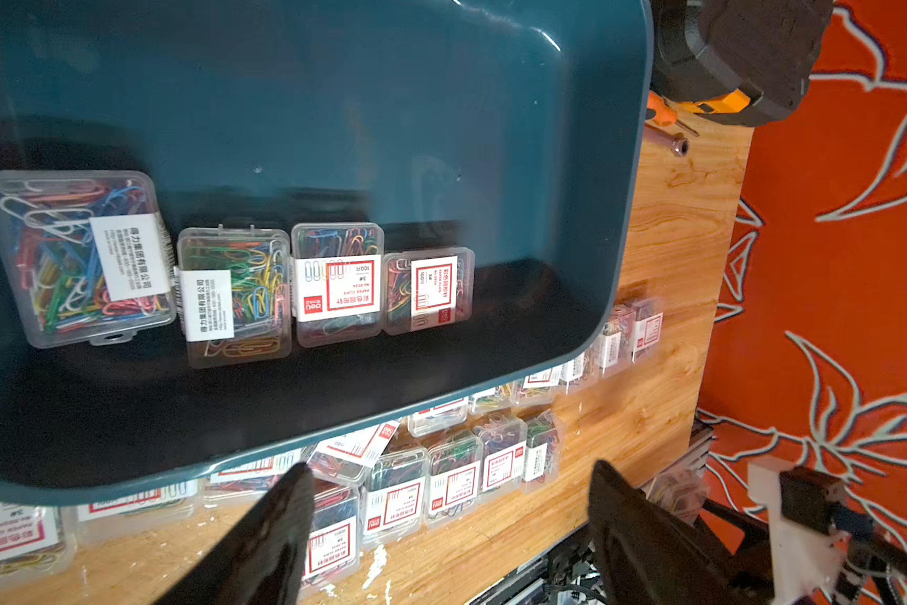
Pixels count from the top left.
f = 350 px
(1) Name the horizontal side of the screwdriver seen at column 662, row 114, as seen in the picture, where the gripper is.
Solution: Left
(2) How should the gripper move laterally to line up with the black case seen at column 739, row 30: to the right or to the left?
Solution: Right
